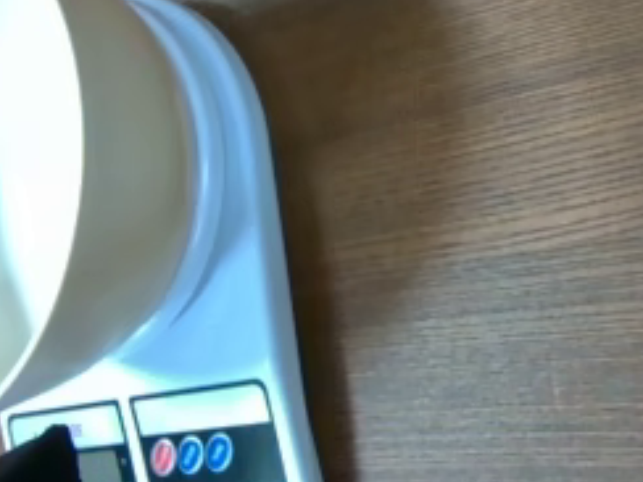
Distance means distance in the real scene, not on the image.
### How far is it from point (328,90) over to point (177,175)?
Somewhere around 6.8 centimeters.

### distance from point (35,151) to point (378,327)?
About 15.0 centimeters, straight-line.

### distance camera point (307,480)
30.8 centimeters or so.

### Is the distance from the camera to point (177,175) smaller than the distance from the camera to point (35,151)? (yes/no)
Yes.

